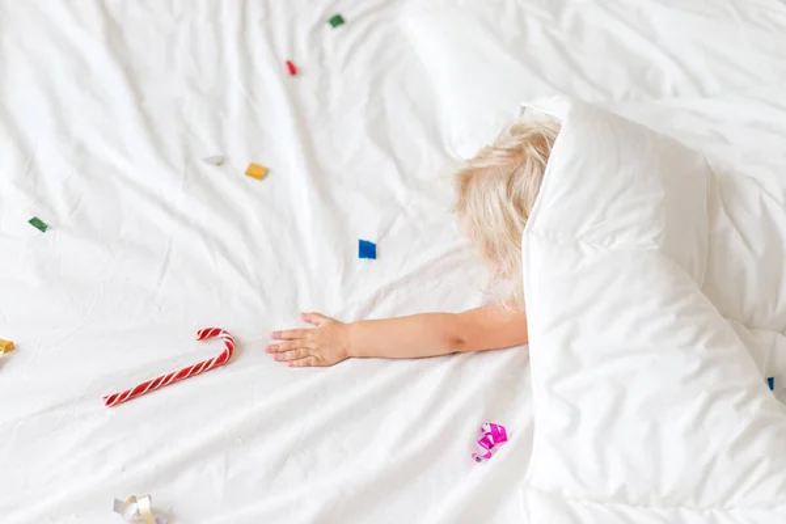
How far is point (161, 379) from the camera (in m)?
1.000
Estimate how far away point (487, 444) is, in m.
0.952
